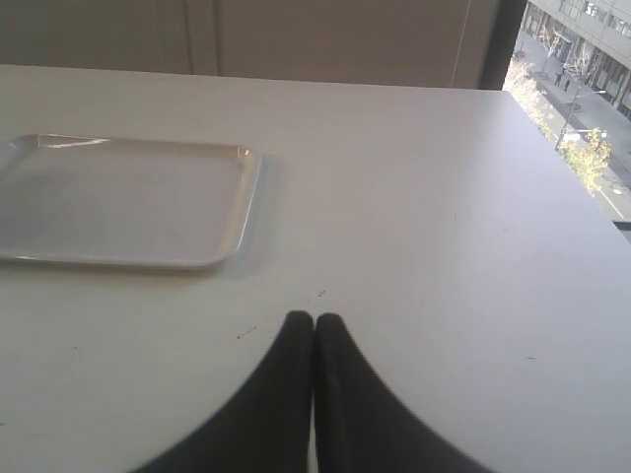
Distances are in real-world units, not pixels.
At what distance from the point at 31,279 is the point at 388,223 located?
0.289 meters

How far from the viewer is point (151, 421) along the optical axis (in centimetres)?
27.5

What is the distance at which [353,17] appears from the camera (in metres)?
0.801

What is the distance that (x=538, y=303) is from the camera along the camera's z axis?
356mm

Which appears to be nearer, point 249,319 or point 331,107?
point 249,319

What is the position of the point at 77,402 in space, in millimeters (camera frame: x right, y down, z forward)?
(-137, 108, 284)

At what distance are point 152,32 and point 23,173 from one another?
0.425 metres

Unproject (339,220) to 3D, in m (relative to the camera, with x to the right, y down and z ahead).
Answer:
(0.023, 0.003, 0.436)

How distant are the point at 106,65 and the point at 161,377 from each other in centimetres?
70.9

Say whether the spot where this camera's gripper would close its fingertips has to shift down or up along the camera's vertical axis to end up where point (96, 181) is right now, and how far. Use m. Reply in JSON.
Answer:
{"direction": "up", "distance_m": 0.065}

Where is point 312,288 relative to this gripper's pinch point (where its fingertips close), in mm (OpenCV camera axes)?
(-1, 22, 244)

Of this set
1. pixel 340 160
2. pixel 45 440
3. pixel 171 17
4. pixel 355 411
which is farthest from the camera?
pixel 171 17

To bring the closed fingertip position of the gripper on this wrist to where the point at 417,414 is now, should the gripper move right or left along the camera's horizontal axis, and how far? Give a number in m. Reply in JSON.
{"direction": "right", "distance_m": 0.060}

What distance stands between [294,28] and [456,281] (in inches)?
23.00

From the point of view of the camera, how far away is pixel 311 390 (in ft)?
0.311

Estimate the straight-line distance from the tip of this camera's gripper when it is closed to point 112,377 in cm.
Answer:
22.4

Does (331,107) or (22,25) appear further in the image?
(22,25)

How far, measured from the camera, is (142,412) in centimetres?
27.9

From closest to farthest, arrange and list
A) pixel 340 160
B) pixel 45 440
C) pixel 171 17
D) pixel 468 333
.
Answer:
pixel 45 440
pixel 468 333
pixel 340 160
pixel 171 17

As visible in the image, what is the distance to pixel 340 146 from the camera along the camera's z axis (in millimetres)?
551

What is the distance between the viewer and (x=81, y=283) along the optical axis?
363mm

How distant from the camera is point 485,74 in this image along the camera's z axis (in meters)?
0.903

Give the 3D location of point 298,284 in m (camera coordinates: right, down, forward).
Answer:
(-0.012, 0.051, 0.367)

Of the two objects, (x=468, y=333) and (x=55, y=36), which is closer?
(x=468, y=333)

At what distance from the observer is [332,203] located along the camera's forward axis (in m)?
0.457

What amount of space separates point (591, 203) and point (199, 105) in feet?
1.529

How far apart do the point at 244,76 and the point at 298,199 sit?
1.546 feet
